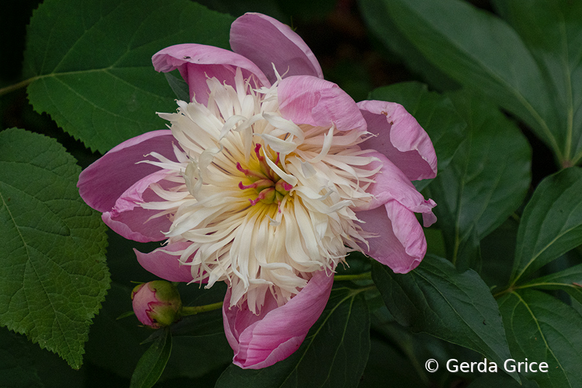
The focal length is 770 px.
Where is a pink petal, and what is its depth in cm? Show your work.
Position in the image: (205, 66)
Edges: (151, 59), (264, 74)
Size in pixels = sqrt((264 - 151)**2 + (74 - 59)**2) = 114 px
Actual size ~ 4.4 cm
Depth = focal length * actual size / size in pixels = 770 * 4.4 / 114 = 29.7 cm
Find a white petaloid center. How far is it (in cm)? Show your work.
Position in the image: (260, 192)
Edges: (178, 103), (334, 268)
Size in pixels = sqrt((334 - 178)**2 + (268 - 103)**2) = 227 px
Actual size ~ 8.5 cm
Depth = focal length * actual size / size in pixels = 770 * 8.5 / 227 = 28.8 cm
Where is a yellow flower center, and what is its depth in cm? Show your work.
Position in the image: (264, 181)
Edges: (255, 146), (280, 211)
Size in pixels = sqrt((280 - 255)**2 + (211 - 146)**2) = 70 px
Actual size ~ 2.8 cm
Depth = focal length * actual size / size in pixels = 770 * 2.8 / 70 = 30.8 cm
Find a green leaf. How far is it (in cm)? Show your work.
Position in the image: (480, 177)
Edges: (461, 262), (496, 108)
Size in pixels = sqrt((496 - 461)**2 + (262 - 108)**2) = 158 px
Actual size ~ 7.8 cm
Depth = focal length * actual size / size in pixels = 770 * 7.8 / 158 = 38.0 cm
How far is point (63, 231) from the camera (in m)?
0.330
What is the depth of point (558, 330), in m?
0.330
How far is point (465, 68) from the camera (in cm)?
43.4
